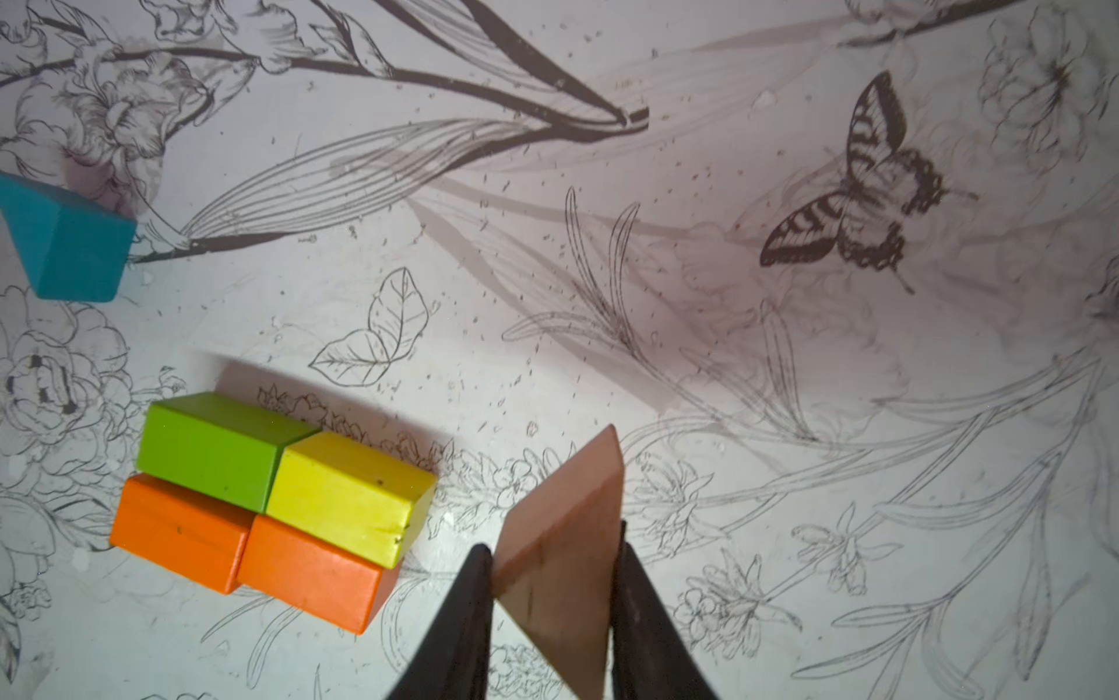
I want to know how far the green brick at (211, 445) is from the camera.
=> 16.8 centimetres.
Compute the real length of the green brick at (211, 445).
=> 6.1 centimetres.
